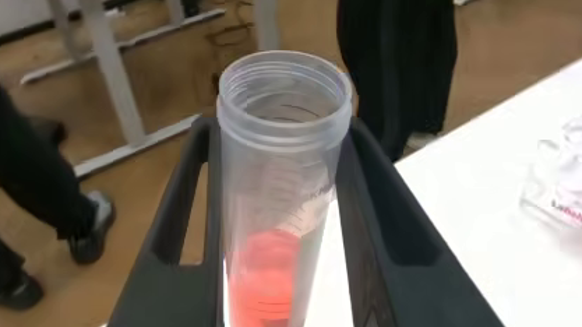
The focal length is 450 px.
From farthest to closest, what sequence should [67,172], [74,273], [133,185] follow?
[133,185]
[74,273]
[67,172]

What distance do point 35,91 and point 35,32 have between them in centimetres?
89.2

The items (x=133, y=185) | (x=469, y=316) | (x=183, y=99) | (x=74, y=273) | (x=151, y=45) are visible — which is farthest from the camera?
(x=151, y=45)

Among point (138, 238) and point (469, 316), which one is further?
point (138, 238)

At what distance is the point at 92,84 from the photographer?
205.7 cm

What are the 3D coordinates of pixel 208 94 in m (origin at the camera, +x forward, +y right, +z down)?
(1.921, -0.359, -0.300)

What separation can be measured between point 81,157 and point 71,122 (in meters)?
0.282

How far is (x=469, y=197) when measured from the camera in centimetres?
39.9

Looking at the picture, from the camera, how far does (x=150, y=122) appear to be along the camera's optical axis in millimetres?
1791

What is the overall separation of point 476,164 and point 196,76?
5.833 ft

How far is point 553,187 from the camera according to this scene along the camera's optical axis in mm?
381

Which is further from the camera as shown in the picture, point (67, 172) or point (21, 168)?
point (67, 172)

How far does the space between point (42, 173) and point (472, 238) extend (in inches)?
39.56

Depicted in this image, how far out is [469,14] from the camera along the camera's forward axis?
229.8cm

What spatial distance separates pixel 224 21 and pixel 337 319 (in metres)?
2.401

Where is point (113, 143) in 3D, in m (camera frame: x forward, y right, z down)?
(1.687, -0.690, -0.078)

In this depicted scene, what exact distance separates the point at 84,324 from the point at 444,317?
1.223 m

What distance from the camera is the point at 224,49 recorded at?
7.328 ft

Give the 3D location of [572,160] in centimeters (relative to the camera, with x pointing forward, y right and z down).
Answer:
(39.0, 22.6, -0.4)

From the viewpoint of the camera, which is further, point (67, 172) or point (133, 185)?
point (133, 185)

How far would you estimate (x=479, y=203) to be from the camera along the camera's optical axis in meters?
0.395

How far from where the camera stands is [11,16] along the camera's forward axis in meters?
2.594

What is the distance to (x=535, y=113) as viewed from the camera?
48.1cm
